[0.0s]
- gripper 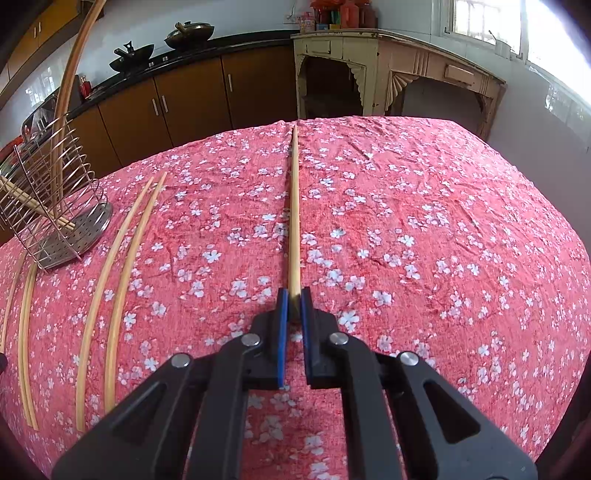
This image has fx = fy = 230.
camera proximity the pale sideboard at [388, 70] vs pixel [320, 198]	pixel [320, 198]
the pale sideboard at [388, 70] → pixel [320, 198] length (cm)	54.3
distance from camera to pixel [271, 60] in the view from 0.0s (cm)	91.5
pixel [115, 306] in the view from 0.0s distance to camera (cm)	11.6
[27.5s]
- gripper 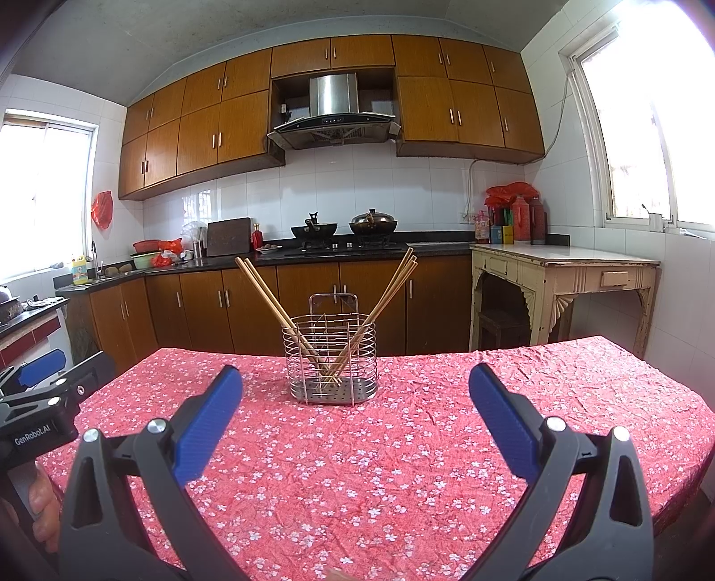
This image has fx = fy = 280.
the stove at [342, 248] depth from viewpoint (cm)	163.8
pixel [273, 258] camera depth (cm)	154.1
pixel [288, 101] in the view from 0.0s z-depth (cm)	114.1
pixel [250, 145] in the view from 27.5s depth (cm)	154.3
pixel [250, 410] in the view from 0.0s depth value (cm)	8.6
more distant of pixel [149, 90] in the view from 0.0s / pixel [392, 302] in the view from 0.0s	pixel [149, 90] in the view from 0.0s
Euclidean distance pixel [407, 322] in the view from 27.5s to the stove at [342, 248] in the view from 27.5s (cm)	58.2
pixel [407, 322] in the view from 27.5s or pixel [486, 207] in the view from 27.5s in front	pixel [407, 322] in the view from 27.5s
